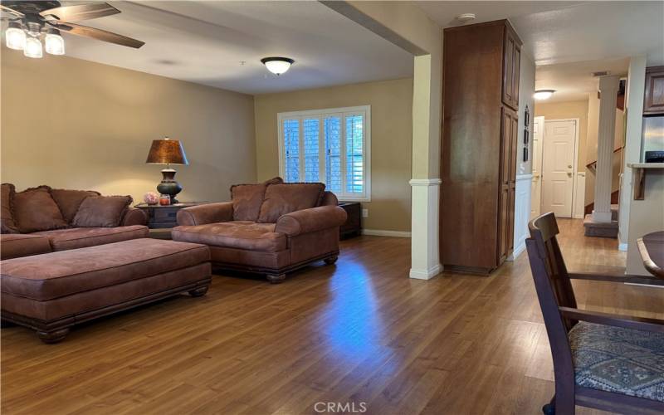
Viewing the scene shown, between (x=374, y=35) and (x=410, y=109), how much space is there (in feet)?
6.99

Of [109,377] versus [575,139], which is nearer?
[109,377]

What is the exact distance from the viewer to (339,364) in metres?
2.13

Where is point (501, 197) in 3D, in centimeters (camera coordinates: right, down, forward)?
(157, -9, 381)

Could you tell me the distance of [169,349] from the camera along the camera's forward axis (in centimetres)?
234

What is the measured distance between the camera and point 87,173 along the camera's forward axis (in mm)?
4750

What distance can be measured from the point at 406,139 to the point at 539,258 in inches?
193

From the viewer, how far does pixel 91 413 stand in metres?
1.71

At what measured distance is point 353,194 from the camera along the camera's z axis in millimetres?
6449

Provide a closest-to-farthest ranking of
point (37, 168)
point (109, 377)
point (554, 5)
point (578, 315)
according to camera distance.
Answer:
1. point (578, 315)
2. point (109, 377)
3. point (554, 5)
4. point (37, 168)

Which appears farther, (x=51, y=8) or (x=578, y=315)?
(x=51, y=8)

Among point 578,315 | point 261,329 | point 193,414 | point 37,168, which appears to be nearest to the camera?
point 578,315

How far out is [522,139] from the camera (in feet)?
15.3

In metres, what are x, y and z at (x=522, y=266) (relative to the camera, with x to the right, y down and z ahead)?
(1.96, 0.60, 4.25)

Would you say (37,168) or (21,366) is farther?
(37,168)

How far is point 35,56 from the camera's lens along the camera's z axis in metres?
2.87

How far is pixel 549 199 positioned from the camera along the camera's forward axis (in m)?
8.38

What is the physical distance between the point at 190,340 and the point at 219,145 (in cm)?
441

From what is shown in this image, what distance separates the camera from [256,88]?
21.0 feet

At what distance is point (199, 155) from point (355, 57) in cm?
278

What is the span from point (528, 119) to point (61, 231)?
5.18 metres

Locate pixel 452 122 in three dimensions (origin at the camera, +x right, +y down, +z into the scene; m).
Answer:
(1.13, -0.80, 3.87)

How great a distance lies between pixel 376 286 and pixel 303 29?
2.35 meters
